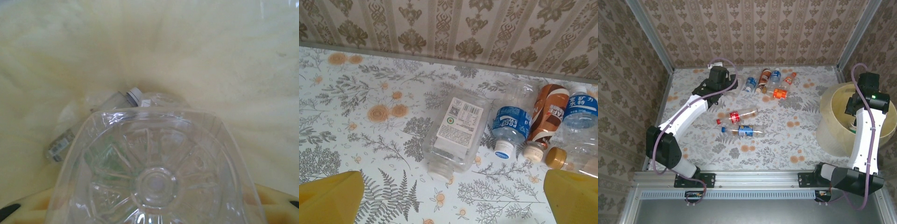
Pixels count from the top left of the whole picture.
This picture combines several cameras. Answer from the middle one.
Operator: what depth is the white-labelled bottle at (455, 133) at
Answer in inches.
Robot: 12.1 in
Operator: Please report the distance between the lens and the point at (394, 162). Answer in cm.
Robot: 32.1 cm
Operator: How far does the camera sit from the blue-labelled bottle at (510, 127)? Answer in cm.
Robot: 31.4 cm
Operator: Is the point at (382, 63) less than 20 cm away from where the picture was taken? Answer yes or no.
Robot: no
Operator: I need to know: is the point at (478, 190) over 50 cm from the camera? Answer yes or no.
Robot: no
